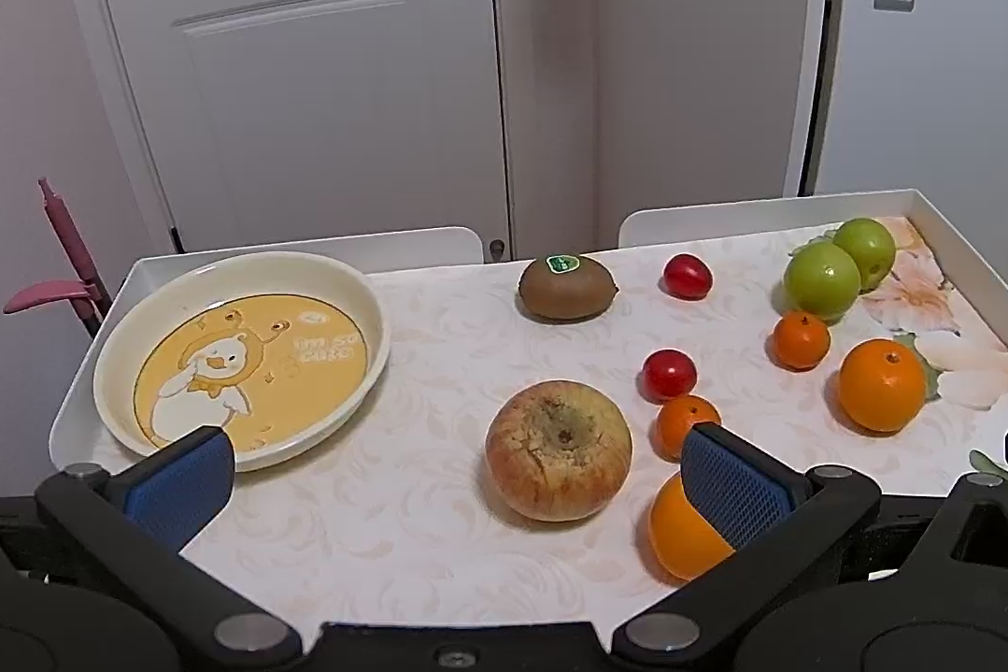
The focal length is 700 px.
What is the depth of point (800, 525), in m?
0.080
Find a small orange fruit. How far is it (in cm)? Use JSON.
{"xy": [879, 386], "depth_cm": 33.8}
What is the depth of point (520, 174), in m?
1.430
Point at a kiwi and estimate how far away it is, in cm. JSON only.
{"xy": [558, 289], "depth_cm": 44.6}
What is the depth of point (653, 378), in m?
0.388
